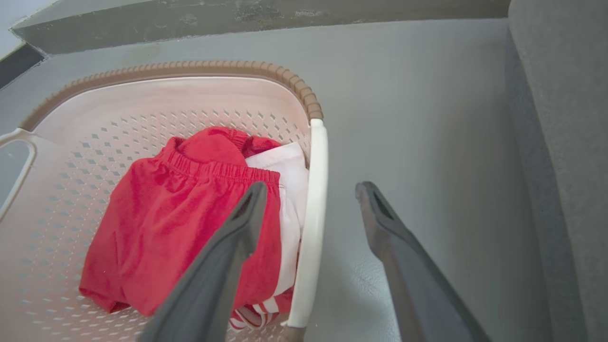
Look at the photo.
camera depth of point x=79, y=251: 244 mm
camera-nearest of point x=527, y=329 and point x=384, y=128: Point x=527, y=329
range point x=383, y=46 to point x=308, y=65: 120 mm
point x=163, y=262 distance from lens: 192 mm
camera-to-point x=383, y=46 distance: 360 mm
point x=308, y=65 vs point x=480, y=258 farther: Point x=308, y=65
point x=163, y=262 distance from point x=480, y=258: 285 mm
